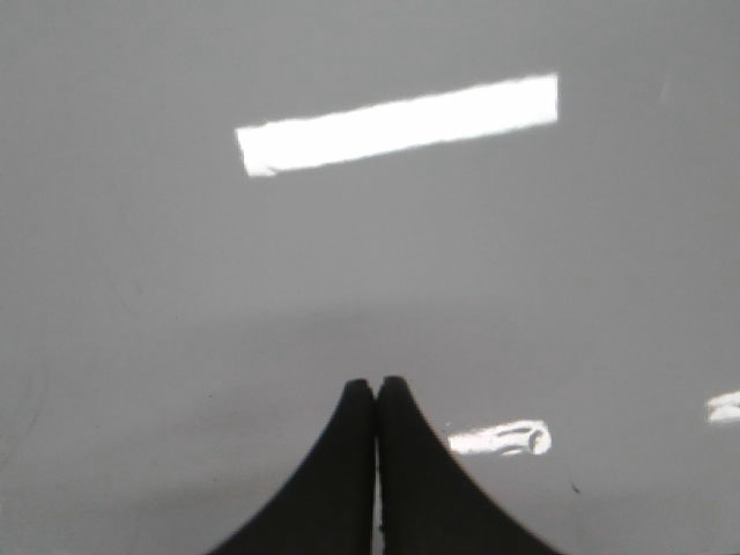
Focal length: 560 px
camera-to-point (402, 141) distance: 221 mm
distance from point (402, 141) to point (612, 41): 93 mm
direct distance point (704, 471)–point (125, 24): 273 mm
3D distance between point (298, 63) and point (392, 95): 40 mm
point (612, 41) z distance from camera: 228 mm
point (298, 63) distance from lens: 229 mm
